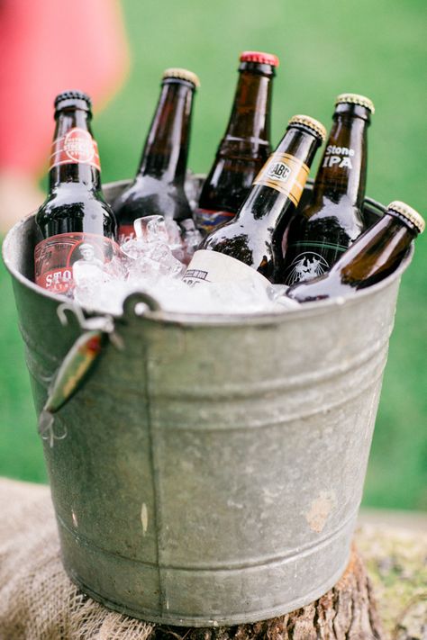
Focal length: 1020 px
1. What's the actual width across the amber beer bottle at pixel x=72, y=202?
Something like 52 millimetres.
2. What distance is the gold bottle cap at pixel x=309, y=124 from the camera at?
Close to 807 millimetres.
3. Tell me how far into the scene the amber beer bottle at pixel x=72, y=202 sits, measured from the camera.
820 millimetres, roughly.
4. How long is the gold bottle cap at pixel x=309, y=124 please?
Somewhere around 29 millimetres.
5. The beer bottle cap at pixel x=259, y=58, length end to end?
Roughly 32 millimetres.
